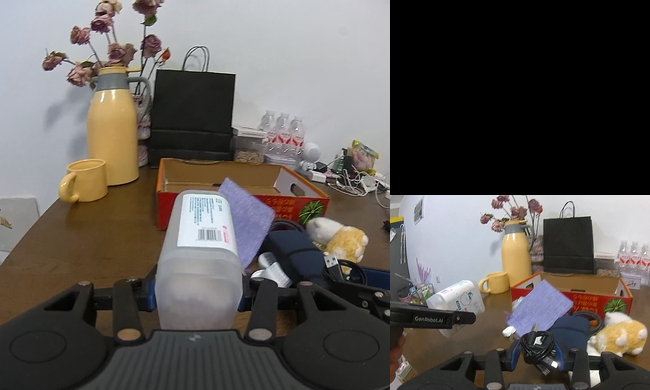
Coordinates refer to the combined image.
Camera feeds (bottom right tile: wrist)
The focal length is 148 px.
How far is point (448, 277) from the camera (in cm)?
131.2
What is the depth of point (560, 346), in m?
0.116
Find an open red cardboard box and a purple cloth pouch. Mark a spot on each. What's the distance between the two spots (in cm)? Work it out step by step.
Open red cardboard box: pixel (578, 293), depth ≈ 34.3 cm
Purple cloth pouch: pixel (538, 307), depth ≈ 34.1 cm
Difference across the image ≈ 10.0 cm
Depth difference = 34.3 - 34.1 = 0.2 cm
Total distance = √(difference across the image² + depth difference²) = √(10.0² + 0.2²) = 10.0 cm
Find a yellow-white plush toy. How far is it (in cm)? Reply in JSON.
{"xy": [621, 334], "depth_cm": 20.1}
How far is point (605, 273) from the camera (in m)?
0.628
